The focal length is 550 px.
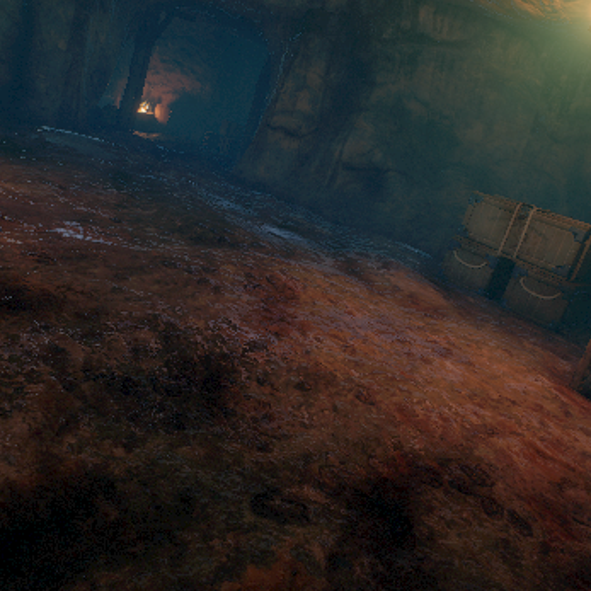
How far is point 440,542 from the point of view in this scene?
2951 mm

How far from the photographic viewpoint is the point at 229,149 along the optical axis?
68.3ft

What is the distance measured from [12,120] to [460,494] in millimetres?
13019

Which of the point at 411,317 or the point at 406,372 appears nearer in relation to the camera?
the point at 406,372

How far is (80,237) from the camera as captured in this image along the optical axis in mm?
5398

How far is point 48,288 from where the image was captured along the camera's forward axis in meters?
4.11

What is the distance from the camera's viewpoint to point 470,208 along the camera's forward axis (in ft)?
32.0

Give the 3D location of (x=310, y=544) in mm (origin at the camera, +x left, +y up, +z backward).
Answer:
(-65, -1102, -2554)

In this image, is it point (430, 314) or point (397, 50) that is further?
point (397, 50)

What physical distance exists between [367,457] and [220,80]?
20.9 m

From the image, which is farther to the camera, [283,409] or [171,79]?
[171,79]

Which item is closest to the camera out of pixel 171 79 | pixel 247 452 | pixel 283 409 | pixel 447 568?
pixel 447 568

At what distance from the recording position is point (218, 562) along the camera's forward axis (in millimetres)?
2273

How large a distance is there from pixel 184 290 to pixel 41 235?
1.51 metres

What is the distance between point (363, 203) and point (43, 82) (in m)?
8.43

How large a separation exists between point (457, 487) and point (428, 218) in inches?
403

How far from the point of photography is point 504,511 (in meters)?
3.50

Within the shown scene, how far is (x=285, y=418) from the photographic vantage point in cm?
360

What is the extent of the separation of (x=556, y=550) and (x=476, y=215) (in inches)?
285

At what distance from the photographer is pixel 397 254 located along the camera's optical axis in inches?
445

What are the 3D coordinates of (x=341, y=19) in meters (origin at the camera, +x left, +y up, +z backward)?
(-1.07, 6.52, -12.34)

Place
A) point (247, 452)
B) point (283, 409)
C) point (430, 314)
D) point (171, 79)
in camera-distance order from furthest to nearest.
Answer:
point (171, 79) > point (430, 314) > point (283, 409) > point (247, 452)

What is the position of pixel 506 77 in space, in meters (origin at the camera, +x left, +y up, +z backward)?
(-4.77, 4.98, -12.12)
